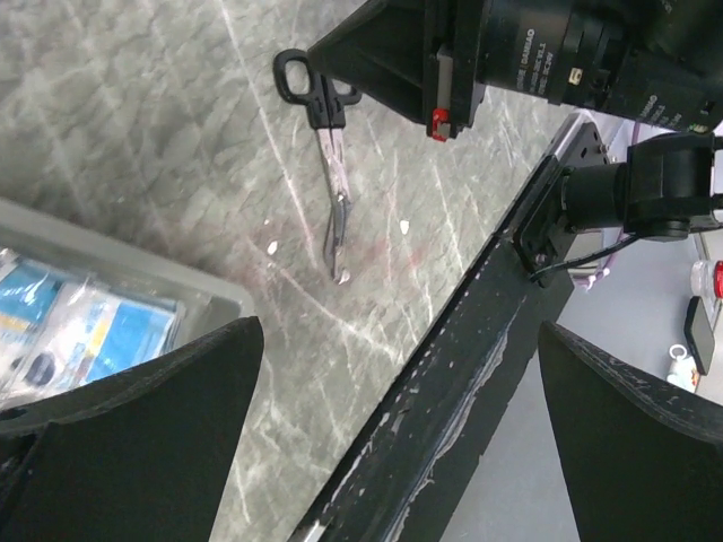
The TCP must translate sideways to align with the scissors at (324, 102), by 0.06 m to the left.
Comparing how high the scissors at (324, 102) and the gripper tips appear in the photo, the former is higher.
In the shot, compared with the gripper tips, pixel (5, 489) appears lower.
